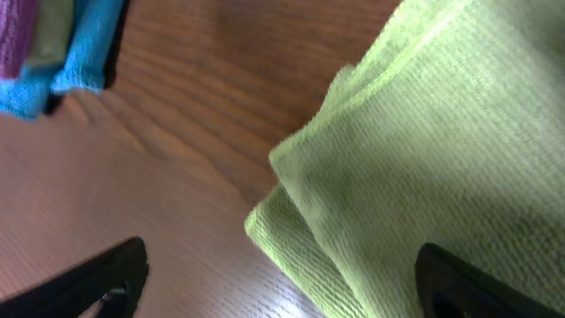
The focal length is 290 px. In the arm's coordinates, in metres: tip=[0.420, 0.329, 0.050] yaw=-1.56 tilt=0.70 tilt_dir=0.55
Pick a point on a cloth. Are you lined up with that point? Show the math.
Cloth: pixel (16, 42)
Spot straight below the gripper: (308, 249)
Gap right in the image ~ -0.187 m
Gap up in the image ~ 0.122 m
Image right, in the arm's axes = (cos(yaw), sin(yaw)) = (cos(-1.56), sin(-1.56)) = (0.011, -1.000)
Image up, in the arm's axes = (-sin(yaw), cos(yaw)) = (1.000, 0.011)
Move = gap right * image right + gap up * image up = -0.187 * (0.011, -1.000) + 0.122 * (1.000, 0.011) = (0.120, 0.188) m
Goal = tip + move = (0.420, 0.329) + (0.120, 0.188) = (0.540, 0.517) m
Length of the move = sqrt(0.120**2 + 0.188**2) = 0.223 m
Lined up (within 0.02 m)? 0.223 >= 0.02, so no
